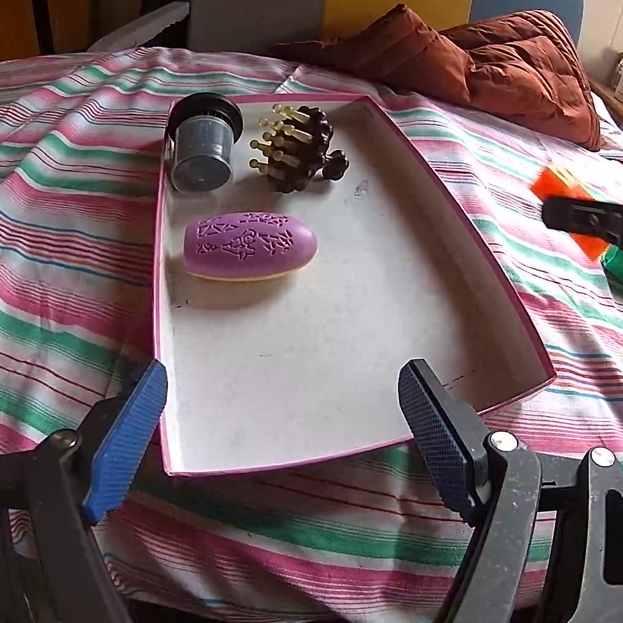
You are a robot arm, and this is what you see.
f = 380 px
Is it the black lid or the pink-rimmed white tray that's closer to the camera?
Answer:
Going with the pink-rimmed white tray.
Give me the range from the camera to the purple oval brush. In cm, please.
Answer:
Looks like 19.5 cm.
Does the purple oval brush fit in 9 cm of space side to side? Return a boolean.
Answer:
True
Distance of the dark massage comb from the lens in cm?
Answer:
Around 23.6 cm.
Measure the straight-line distance from the dark massage comb at (300, 149) to the black lid at (207, 105). In cm, please.
Answer:
About 7.8 cm, straight-line.
